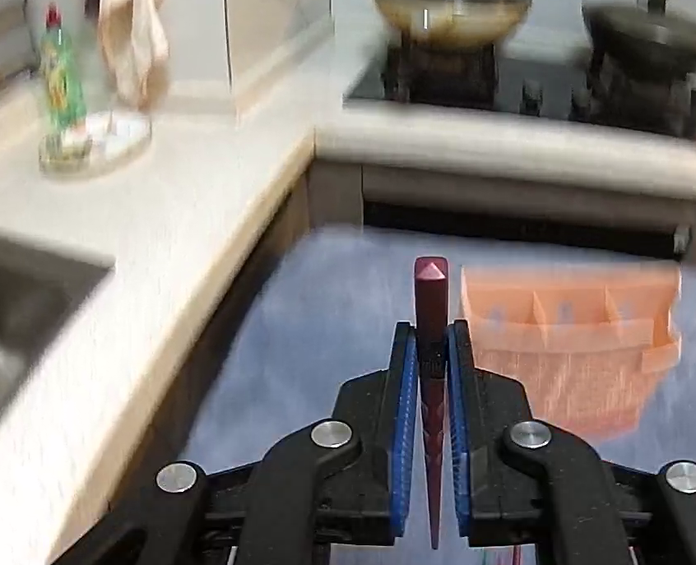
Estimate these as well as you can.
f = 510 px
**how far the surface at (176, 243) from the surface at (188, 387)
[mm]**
Approximately 161 millimeters

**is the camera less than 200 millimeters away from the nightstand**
The camera can't see the nightstand from here.

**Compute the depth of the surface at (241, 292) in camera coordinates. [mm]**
Approximately 613 millimeters

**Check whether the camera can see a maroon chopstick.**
Yes

